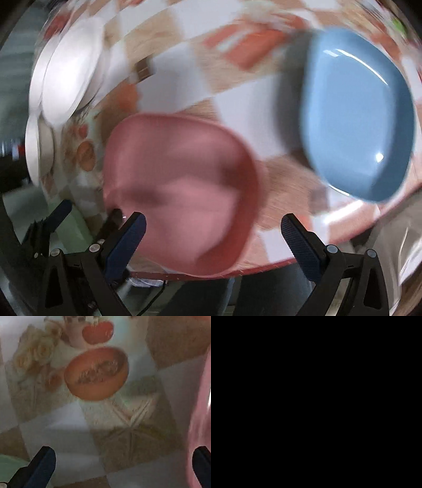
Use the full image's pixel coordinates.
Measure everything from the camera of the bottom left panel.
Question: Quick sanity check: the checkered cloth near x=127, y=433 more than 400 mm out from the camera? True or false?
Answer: False.

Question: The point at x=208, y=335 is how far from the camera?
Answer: 171 mm.

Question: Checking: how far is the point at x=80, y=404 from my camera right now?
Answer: 200 mm.

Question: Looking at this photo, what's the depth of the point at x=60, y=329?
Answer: 203 mm.

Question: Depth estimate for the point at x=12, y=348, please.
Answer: 216 mm.

